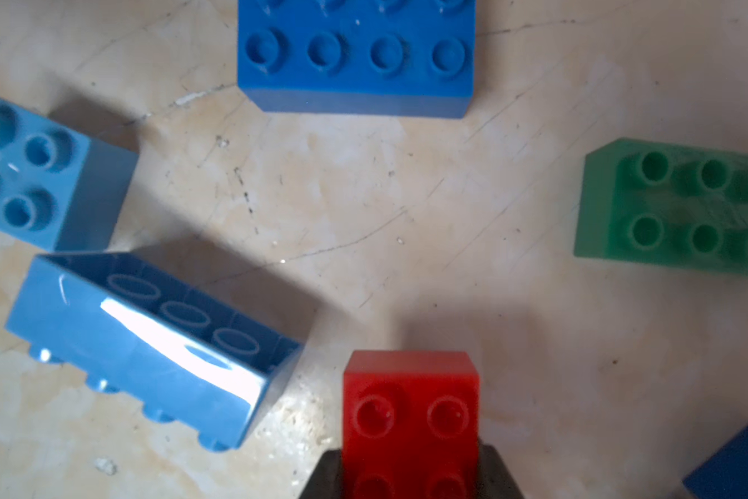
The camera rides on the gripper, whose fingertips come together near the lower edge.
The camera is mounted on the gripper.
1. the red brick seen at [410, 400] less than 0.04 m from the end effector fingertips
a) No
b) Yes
b) Yes
